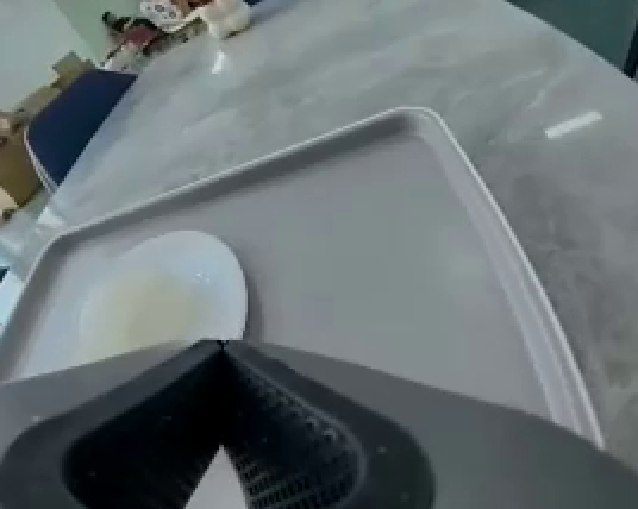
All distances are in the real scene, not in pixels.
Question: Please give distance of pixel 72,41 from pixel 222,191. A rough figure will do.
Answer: Estimated: 214 inches.

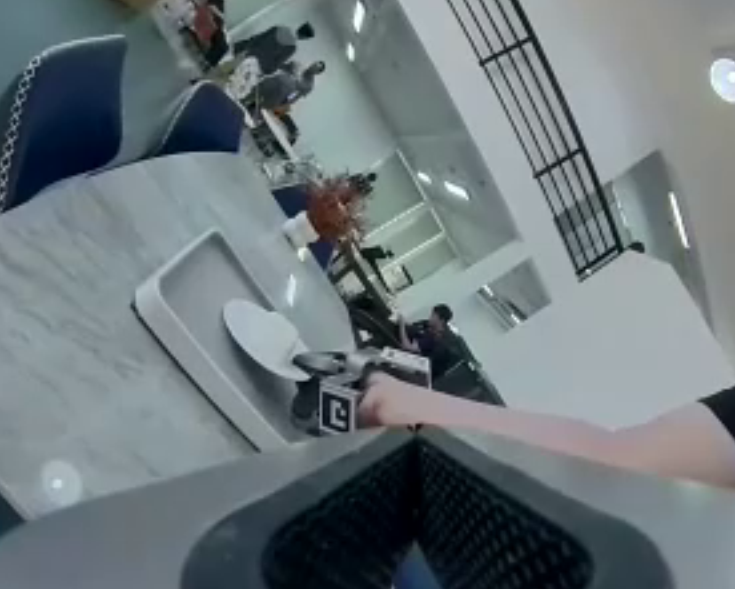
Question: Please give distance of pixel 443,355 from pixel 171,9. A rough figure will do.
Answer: Estimated: 208 inches.

